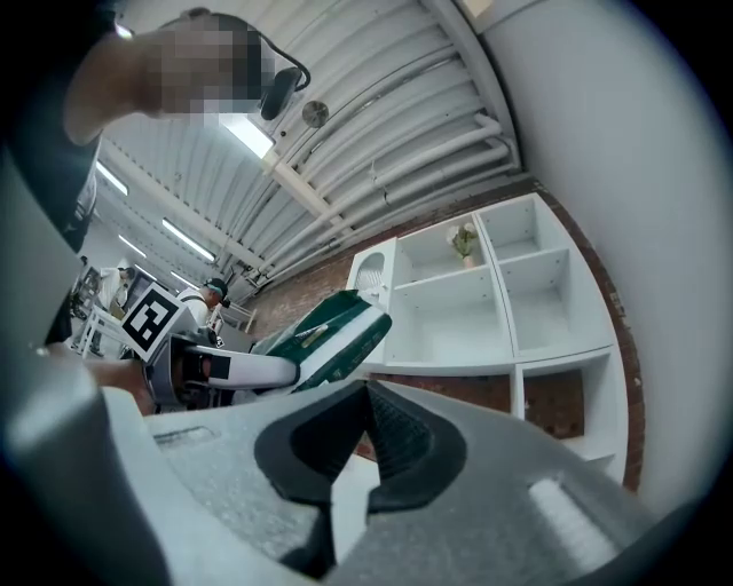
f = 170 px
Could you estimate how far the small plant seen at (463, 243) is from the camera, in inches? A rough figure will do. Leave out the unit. 26
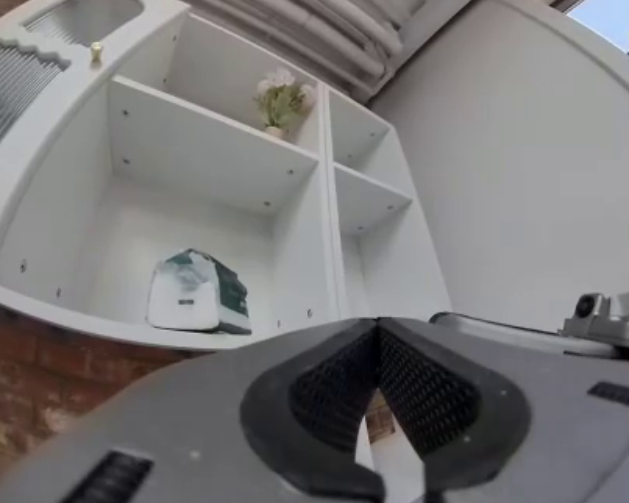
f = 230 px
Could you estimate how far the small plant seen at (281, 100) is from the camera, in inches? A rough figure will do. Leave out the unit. 19
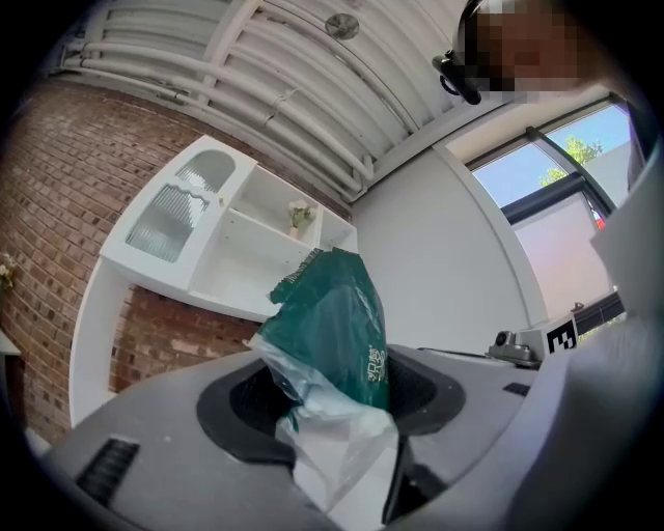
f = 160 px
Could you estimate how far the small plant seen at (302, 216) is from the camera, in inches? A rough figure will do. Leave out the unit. 30
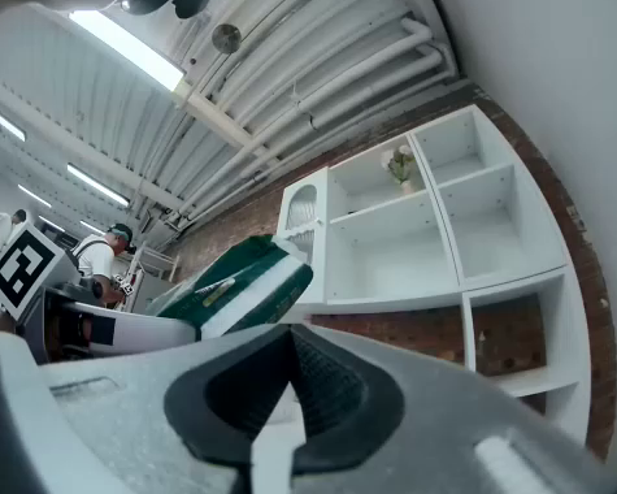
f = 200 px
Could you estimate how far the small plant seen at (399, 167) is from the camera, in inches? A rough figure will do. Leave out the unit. 28
